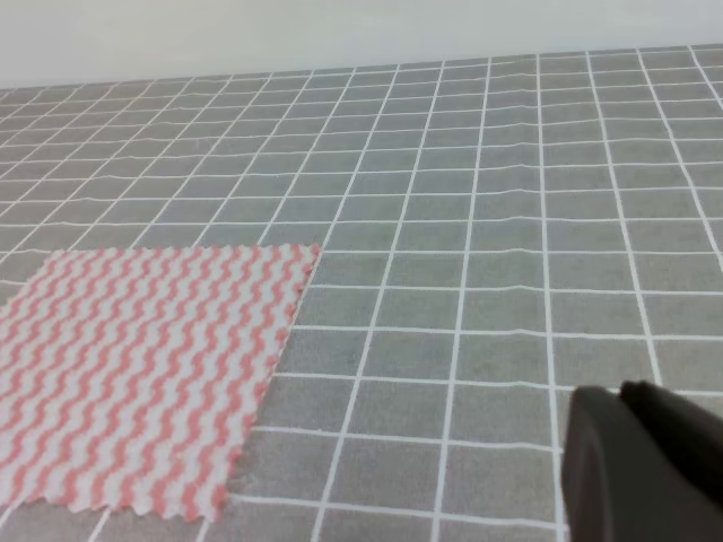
How far off is the cloth seen at (158, 361) from whoever took this picture? [m] Answer in a sentence.
It's 0.364 m away.
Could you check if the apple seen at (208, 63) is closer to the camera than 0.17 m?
I'd need a view that shows the apple, and this one doesn't.
